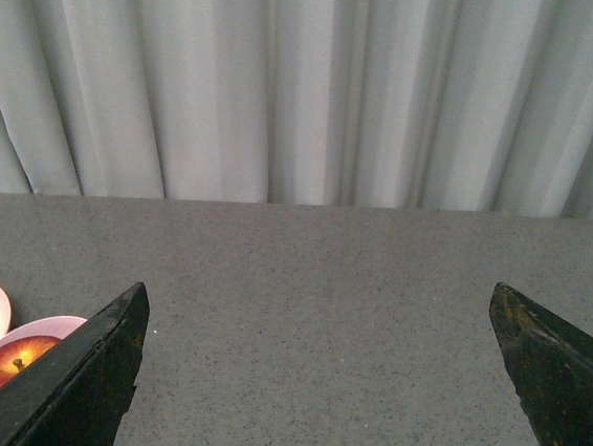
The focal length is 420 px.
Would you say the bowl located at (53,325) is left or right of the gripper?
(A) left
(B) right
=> A
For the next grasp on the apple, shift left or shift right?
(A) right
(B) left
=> B
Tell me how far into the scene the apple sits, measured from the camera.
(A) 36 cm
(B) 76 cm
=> A
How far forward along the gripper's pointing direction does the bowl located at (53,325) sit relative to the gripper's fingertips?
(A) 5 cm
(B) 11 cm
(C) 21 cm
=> C
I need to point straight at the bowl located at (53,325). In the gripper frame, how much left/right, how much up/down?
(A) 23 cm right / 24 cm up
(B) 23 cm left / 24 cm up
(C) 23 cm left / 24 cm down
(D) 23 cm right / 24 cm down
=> C
